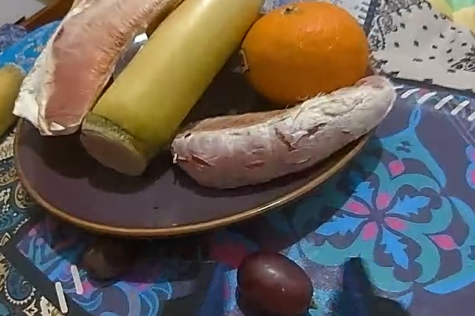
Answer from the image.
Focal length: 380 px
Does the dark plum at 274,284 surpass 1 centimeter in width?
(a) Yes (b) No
a
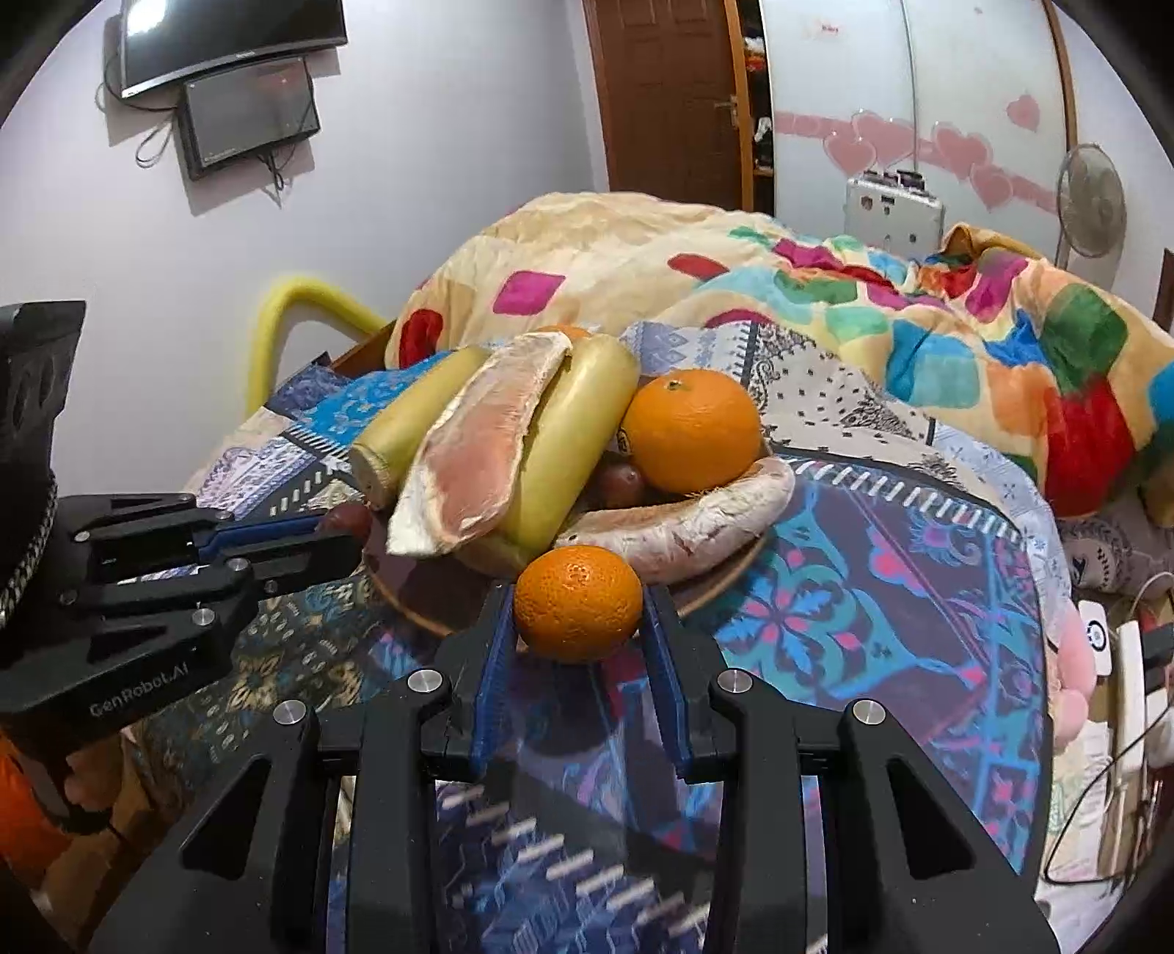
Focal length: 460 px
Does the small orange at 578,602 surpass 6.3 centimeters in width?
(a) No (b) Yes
a
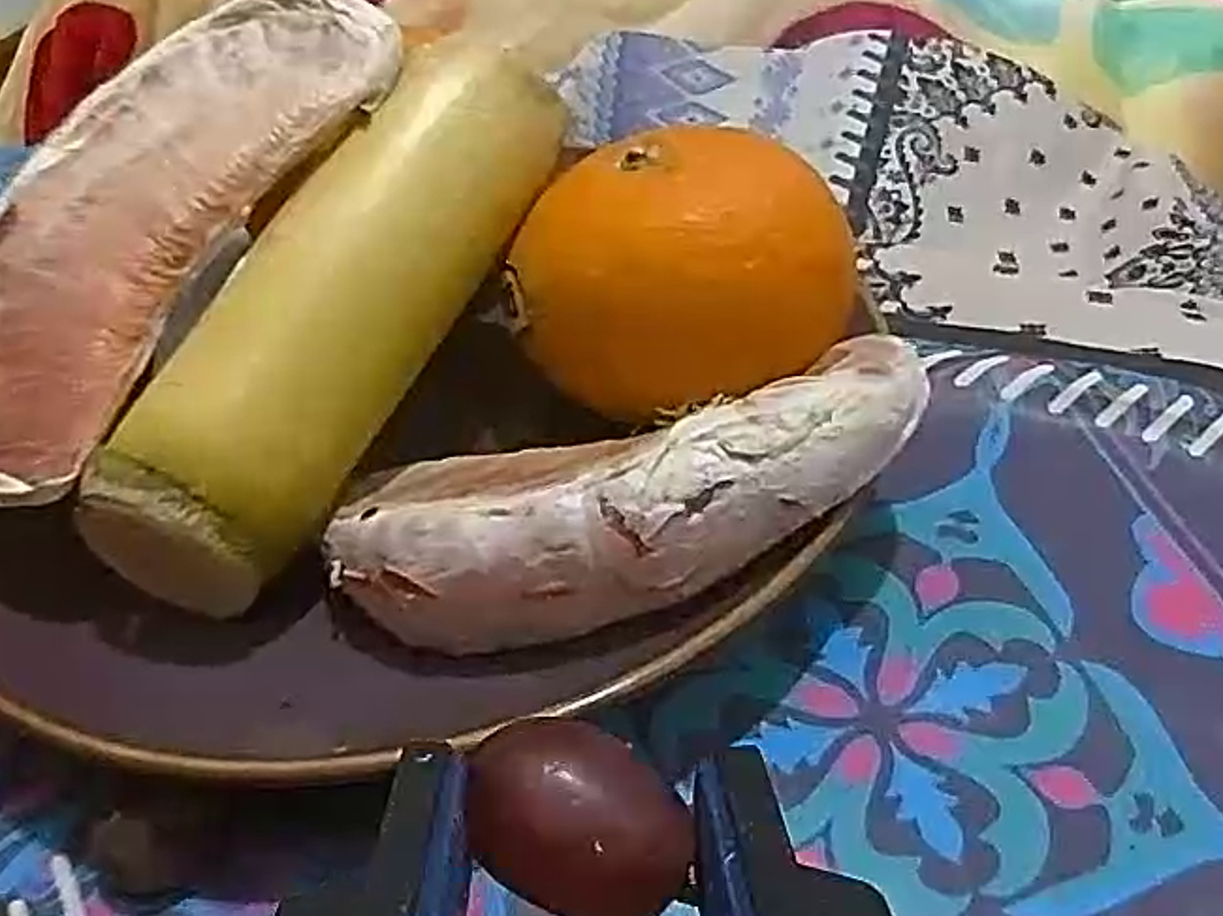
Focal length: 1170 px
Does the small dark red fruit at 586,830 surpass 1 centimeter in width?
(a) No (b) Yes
b
